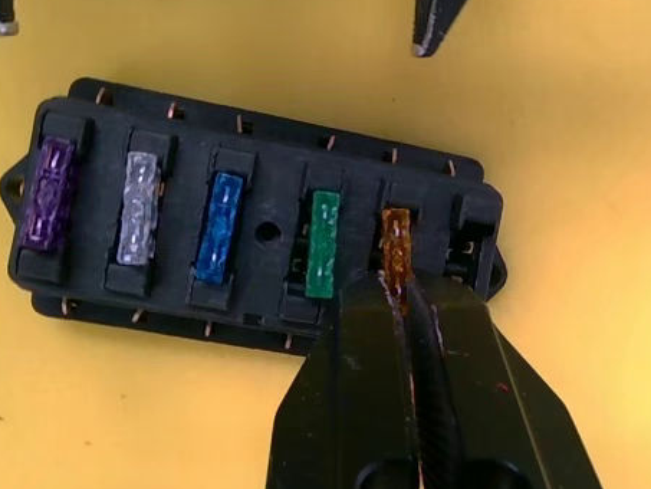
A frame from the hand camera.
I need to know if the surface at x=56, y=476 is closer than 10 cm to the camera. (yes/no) no
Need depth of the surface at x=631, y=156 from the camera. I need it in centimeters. 13.0
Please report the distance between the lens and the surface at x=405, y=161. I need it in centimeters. 12.2
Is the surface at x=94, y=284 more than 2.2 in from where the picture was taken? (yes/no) yes
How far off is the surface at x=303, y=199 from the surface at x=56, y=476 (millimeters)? 87
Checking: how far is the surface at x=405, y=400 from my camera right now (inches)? 2.5
